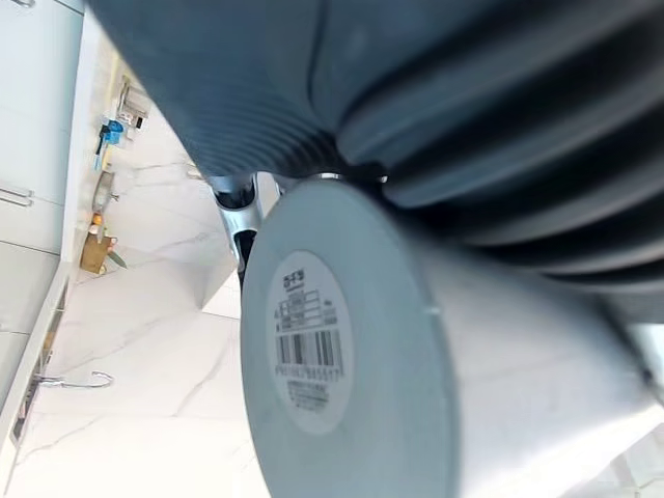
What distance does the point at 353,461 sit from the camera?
0.070 metres

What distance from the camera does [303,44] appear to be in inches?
2.11

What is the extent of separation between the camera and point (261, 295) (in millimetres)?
99

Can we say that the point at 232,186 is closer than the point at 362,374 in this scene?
No

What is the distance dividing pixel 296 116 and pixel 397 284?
41 millimetres

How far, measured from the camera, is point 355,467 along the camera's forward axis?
6.9cm

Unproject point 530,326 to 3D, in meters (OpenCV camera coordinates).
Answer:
(0.038, 0.013, 0.062)

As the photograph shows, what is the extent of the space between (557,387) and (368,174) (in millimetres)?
57

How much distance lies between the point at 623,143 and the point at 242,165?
0.260 feet

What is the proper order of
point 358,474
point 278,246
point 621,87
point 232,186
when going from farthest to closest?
1. point 232,186
2. point 278,246
3. point 358,474
4. point 621,87

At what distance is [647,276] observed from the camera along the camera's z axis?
57mm

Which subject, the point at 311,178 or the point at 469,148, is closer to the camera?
the point at 469,148

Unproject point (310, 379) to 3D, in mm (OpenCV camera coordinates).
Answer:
(-7, 32, 82)

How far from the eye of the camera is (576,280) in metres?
0.060

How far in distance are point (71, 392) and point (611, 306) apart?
1.617 m

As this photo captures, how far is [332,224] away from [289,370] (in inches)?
1.78

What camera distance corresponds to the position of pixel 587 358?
6.7cm

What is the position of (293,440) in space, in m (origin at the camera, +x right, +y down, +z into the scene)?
(-0.013, 0.051, 0.087)

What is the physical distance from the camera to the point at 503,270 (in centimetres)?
6.0

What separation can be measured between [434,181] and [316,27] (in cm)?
3.1

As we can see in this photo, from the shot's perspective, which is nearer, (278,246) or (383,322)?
(383,322)

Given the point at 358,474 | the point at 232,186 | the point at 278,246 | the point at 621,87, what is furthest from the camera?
the point at 232,186

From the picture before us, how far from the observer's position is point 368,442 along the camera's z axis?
0.067 meters
